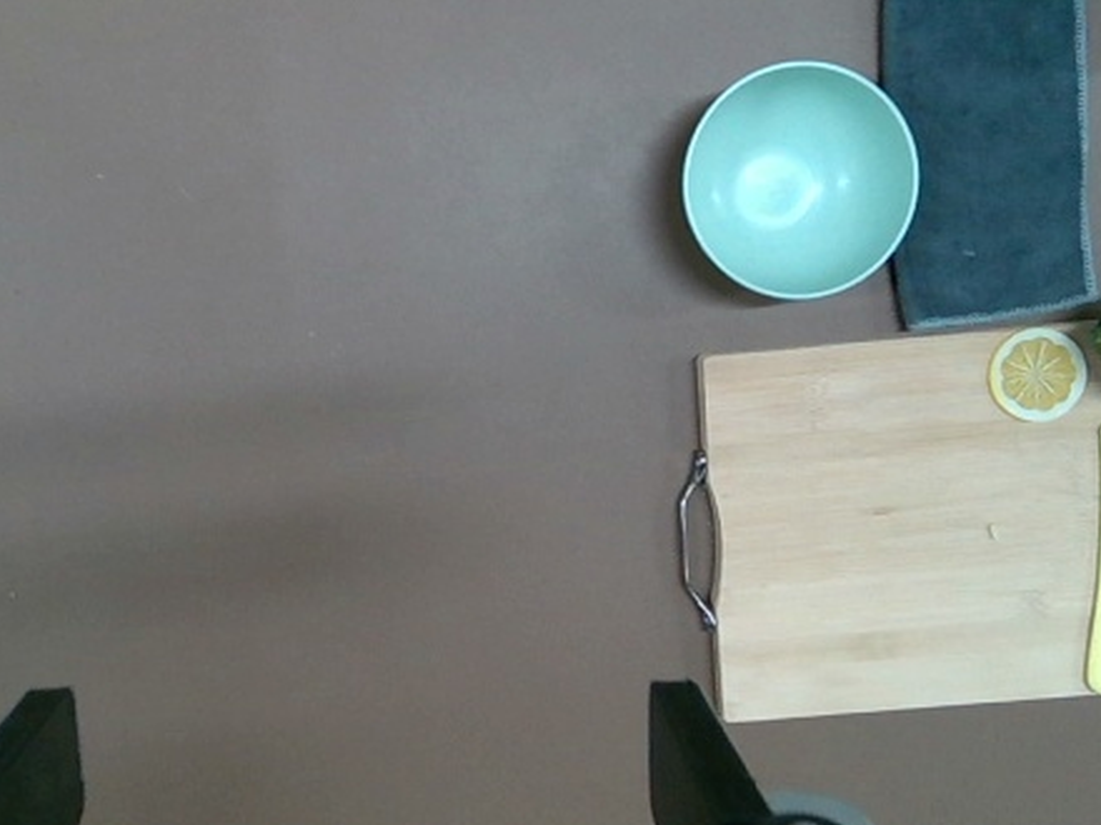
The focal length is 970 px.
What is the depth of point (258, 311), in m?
0.608
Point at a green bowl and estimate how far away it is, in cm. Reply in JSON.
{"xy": [801, 178], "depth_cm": 58.2}
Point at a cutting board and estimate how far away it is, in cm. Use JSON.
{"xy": [907, 531], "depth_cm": 60.1}
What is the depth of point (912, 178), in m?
0.545
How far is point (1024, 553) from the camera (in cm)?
60.1
